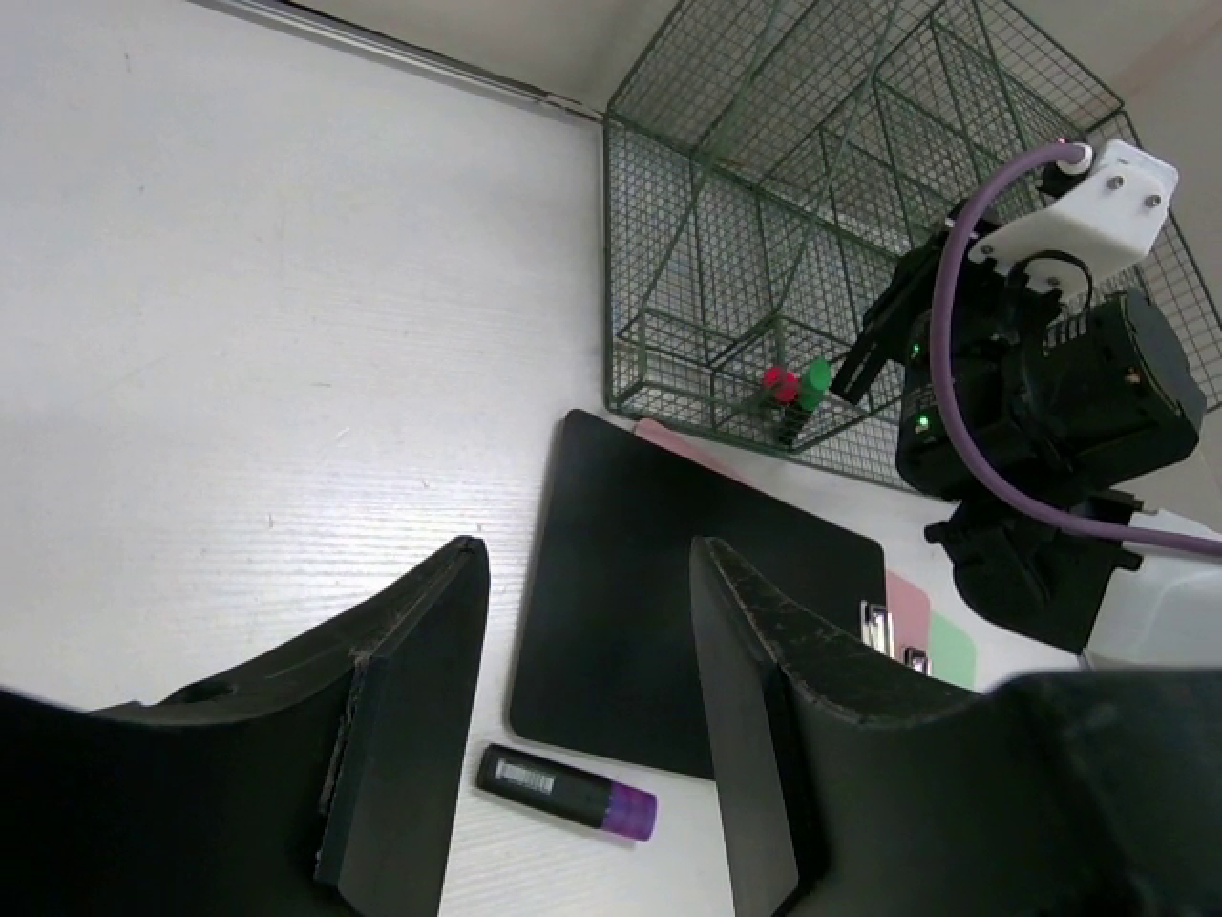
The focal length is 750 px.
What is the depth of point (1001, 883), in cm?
3.8
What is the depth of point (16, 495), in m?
0.335
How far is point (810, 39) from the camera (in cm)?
60.6
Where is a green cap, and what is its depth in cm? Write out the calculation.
Position in the image: (816, 381)
Edges: (802, 405), (827, 362)
Apparent size = sqrt((827 - 802)^2 + (405 - 362)^2) = 50 px
Real size: about 3.4 cm
Distance = focal length * real size / apparent size = 750 * 3.4 / 50 = 51.0 cm
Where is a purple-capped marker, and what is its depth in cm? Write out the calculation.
Position in the image: (592, 801)
Edges: (560, 816), (576, 769)
Apparent size = sqrt((576 - 560)^2 + (816 - 769)^2) = 50 px
Real size: about 2.5 cm
Distance = focal length * real size / apparent size = 750 * 2.5 / 50 = 37.5 cm
